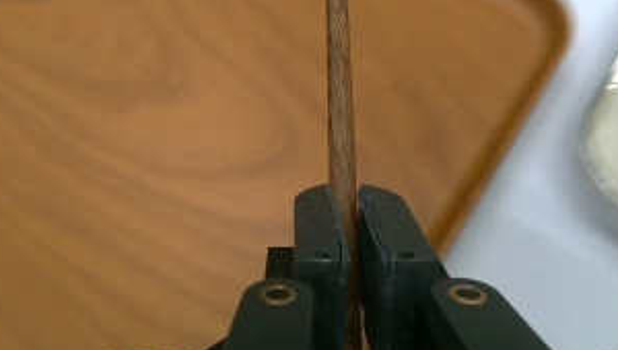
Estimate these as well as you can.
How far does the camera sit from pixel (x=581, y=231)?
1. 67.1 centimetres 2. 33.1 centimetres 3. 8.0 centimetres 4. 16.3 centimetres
4
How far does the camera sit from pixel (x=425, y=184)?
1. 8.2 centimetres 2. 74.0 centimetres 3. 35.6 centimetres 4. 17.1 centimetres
4
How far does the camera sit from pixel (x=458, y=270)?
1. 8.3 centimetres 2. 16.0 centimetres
2
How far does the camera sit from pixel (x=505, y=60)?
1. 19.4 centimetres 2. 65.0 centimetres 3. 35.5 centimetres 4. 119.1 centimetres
1
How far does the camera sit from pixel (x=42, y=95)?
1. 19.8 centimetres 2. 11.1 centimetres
1
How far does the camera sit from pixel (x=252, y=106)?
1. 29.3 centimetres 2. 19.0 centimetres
2
